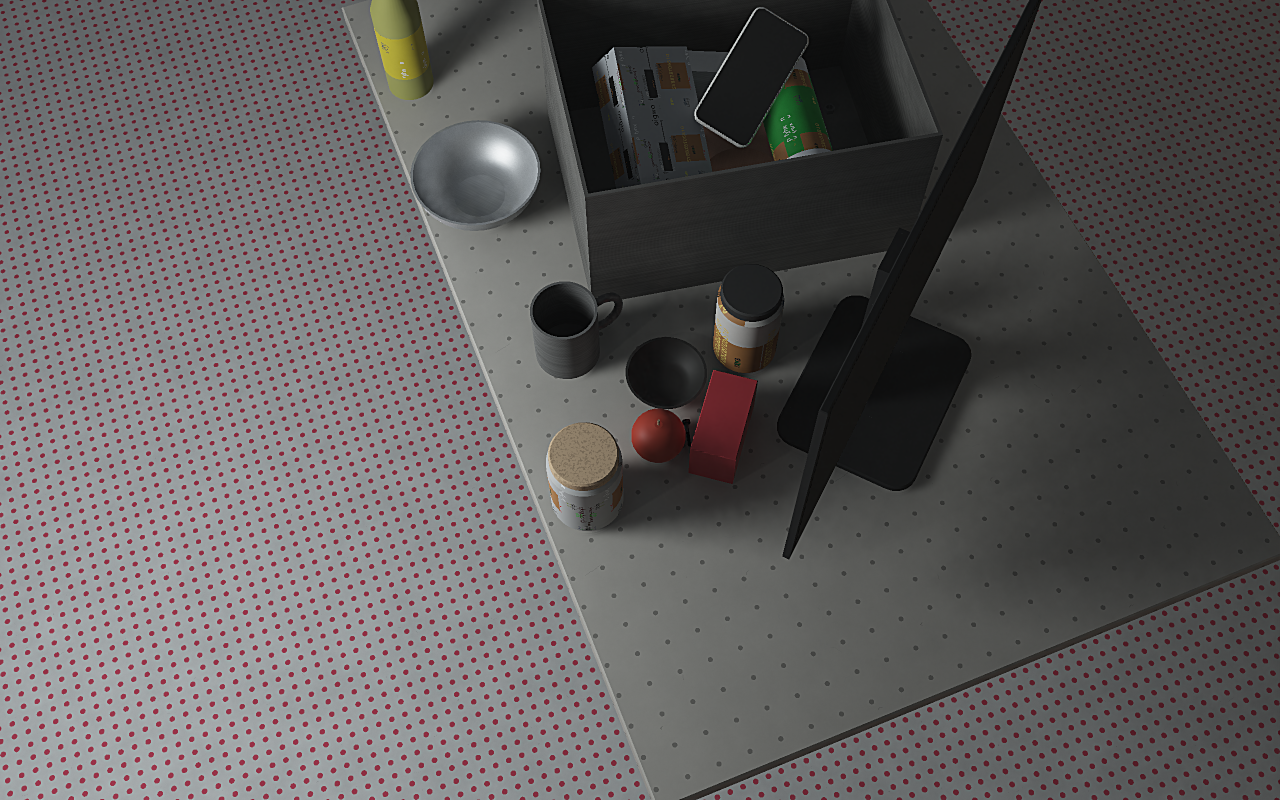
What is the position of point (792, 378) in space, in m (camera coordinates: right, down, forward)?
(0.180, -0.025, 1.598)

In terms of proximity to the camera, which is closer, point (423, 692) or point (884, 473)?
point (884, 473)

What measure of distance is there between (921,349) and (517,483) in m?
0.948

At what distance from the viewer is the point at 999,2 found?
2.858 metres

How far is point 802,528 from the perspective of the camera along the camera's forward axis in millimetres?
1382

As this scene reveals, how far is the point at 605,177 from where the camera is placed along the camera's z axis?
68.08 inches

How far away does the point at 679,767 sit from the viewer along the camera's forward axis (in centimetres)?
139.0

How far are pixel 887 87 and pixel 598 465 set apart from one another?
0.602 metres

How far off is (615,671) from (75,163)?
1.809 metres

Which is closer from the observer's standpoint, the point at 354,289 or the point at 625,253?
the point at 625,253

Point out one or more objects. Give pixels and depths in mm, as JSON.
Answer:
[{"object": "jar", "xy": [748, 318], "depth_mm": 1491}, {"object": "box", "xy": [650, 114], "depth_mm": 1532}]

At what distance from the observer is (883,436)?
1.552 metres

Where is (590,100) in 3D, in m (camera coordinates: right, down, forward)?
(-0.065, -0.390, 1.768)

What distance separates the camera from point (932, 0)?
2.861m

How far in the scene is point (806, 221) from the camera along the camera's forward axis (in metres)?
1.583

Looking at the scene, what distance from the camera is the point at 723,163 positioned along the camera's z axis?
68.27 inches

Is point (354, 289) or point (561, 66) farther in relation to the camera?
point (354, 289)

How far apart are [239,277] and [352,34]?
83.3cm
